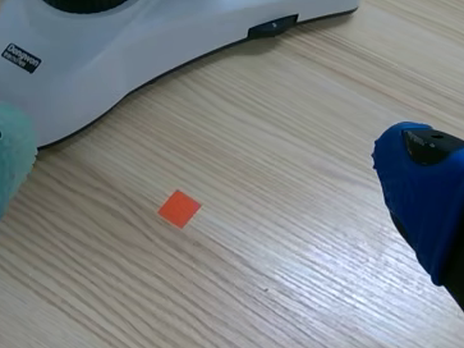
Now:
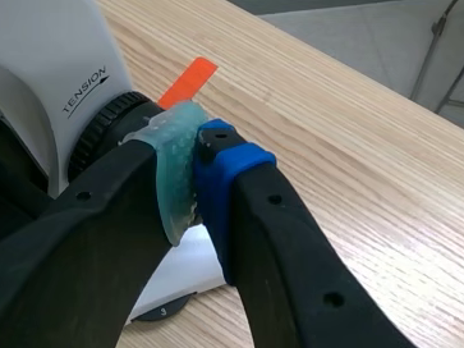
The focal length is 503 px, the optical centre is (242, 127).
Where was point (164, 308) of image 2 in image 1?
[275, 24]
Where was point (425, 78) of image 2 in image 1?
hidden
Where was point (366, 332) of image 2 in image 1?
on the gripper
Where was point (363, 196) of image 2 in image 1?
out of view
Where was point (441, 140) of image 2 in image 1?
out of view
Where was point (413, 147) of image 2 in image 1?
out of view
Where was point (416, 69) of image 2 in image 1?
hidden
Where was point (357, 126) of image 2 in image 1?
out of view
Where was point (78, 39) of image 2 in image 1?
out of view
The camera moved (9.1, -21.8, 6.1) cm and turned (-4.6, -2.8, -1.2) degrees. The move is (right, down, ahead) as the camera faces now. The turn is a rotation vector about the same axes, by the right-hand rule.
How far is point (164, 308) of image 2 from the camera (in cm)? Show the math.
Match in image 1: (275, 24)
Lens distortion: small
Corrected for the turn = (275, 24) rotated by (4.6, 2.8, 1.2) degrees = (303, -18)
Shift in y = -18 - 308 = -326 px
Pixels from centre = -18 - 127 = -145 px
Depth = (focal length × move down - pixels from centre × move ahead) / shift = (503 × (-21.8) - (-145) × 6.1) / (-326) = (-10965.4 - (-884.5)) / (-326) = -10080.9 / (-326) = 30.9 cm
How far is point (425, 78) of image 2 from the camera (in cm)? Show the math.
Match in image 1: hidden, so can't triangulate
Estimated depth ≈ 134.5 cm
